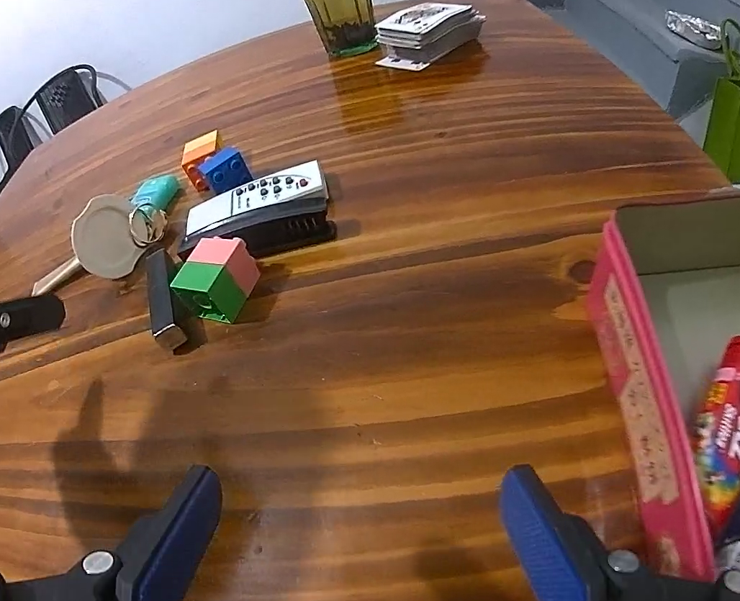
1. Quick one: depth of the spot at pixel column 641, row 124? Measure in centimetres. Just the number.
29.3
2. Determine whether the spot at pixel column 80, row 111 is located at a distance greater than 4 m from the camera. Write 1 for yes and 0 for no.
0
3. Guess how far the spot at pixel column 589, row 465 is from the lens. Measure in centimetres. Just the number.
15.9
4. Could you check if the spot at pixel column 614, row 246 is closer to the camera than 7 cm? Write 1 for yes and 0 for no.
0
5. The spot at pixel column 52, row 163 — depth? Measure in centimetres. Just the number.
57.3
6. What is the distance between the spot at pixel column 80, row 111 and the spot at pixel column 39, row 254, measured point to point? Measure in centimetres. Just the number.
191.9
